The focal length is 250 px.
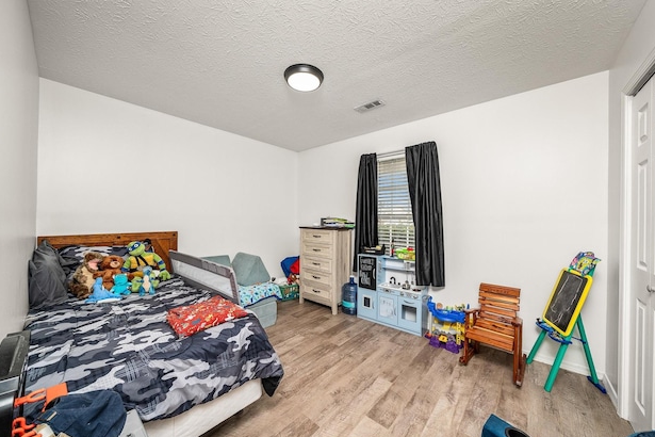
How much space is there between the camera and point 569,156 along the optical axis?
2.25 metres

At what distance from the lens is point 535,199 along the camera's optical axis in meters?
2.41

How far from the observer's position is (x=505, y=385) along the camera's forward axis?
2.02m

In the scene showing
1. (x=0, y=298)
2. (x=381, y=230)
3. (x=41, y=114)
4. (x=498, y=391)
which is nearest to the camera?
(x=0, y=298)

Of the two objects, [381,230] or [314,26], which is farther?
[381,230]

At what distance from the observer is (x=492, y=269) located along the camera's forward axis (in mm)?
2644

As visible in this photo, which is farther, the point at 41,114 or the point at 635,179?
the point at 41,114

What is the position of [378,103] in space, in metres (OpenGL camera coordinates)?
(0.55, 1.24, -2.72)

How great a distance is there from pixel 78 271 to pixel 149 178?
1.23m

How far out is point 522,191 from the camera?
97.2 inches

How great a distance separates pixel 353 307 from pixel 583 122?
3038mm

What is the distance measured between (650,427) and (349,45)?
9.49 ft

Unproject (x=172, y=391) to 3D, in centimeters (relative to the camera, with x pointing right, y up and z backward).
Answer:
(-77, -86, -126)

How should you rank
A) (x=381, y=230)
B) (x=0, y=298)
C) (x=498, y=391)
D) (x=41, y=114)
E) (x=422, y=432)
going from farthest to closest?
(x=381, y=230)
(x=41, y=114)
(x=498, y=391)
(x=422, y=432)
(x=0, y=298)

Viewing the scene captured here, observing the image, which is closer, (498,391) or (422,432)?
(422,432)

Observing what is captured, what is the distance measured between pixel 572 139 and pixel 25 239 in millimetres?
4347

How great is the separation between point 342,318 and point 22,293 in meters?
2.90

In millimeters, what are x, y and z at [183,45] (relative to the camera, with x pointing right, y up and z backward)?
(-1028, 1240, -1809)

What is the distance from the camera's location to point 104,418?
898mm

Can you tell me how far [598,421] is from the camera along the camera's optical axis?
5.44 feet

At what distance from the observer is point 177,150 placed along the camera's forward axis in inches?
126

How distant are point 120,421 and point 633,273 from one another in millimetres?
2875

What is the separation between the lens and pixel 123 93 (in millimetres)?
2573
